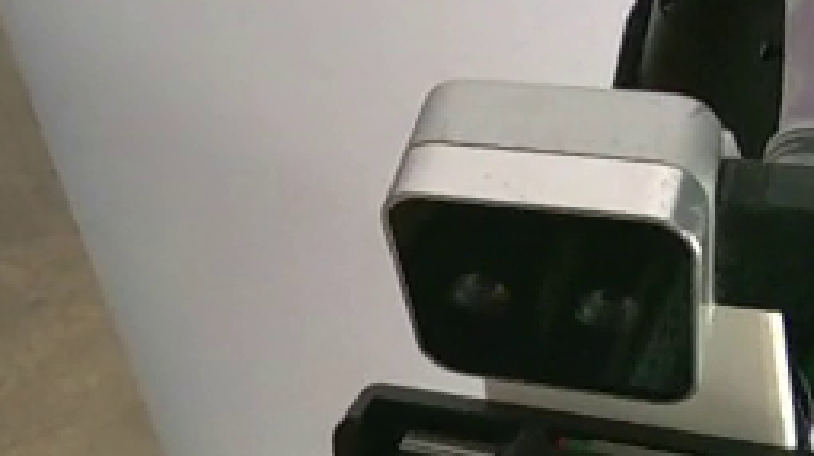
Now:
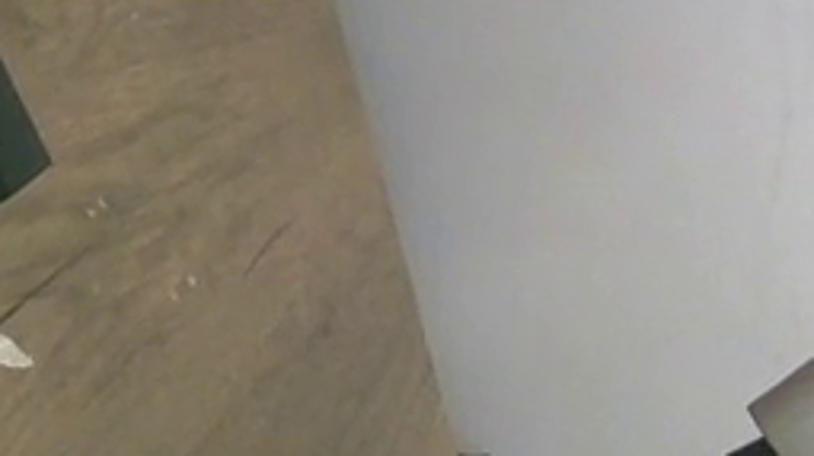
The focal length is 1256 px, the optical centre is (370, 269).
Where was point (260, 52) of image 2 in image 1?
[63, 443]
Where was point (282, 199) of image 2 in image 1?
out of view
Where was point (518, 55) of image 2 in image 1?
[316, 413]
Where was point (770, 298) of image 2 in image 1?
out of view
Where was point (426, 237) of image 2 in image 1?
out of view
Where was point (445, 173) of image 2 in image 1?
out of view
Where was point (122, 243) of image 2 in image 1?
out of view
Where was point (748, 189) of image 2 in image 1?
out of view
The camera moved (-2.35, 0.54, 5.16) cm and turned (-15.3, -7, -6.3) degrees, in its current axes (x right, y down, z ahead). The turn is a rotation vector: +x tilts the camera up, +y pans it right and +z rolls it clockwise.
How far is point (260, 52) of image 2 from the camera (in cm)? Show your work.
Match in image 1: (63, 443)
Lens distortion: small
Corrected for the turn = (63, 443) rotated by (15.3, 7, 6.3) degrees = (223, 80)
Disparity in x = 223 - 260 = -37 px
Pixels from centre = 223 - 370 = -147 px
Depth = (focal length * move right - pixels from centre * move ahead) / disparity = (1256 * (-2.35) - (-147) * 5.16) / (-37) = (-2951.6 - (-758.52)) / (-37) = -2193.08 / (-37) = 59.3 cm
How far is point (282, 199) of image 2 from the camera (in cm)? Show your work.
Match in image 1: out of view, so can't triangulate
Estimated depth ~ 57.4 cm
